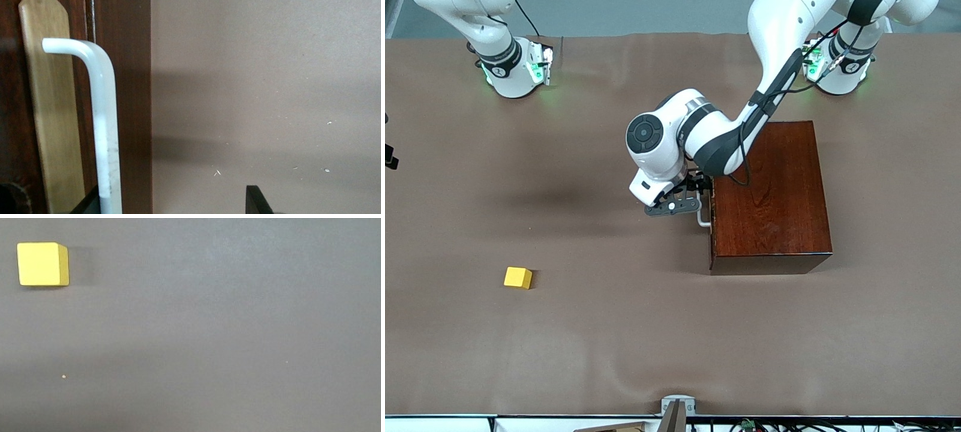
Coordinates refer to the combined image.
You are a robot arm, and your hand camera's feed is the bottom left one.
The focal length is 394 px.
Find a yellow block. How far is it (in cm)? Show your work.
Pixel: (44, 263)
Edge pixels: (42, 242), (42, 286)
Size in pixels = 286 − 242 = 44 px
Actual size ≈ 5.1 cm
Depth = focal length × actual size ÷ size in pixels = 394 × 5.1 ÷ 44 = 45.7 cm
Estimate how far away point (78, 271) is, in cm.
52.0
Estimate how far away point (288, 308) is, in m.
0.528
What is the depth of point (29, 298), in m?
0.528
